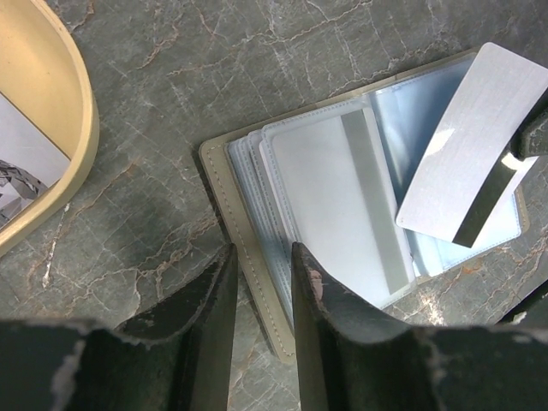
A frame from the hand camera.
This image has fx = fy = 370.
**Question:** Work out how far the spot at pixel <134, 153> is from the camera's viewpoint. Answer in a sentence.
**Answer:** The spot at pixel <134, 153> sits 144 mm from the camera.

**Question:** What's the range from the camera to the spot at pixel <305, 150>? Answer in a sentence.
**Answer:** In this image, the depth of the spot at pixel <305, 150> is roughly 150 mm.

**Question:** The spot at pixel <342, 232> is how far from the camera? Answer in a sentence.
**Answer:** Measured from the camera, the spot at pixel <342, 232> is 161 mm away.

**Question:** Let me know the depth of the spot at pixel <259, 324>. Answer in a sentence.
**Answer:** The z-distance from the camera to the spot at pixel <259, 324> is 166 mm.

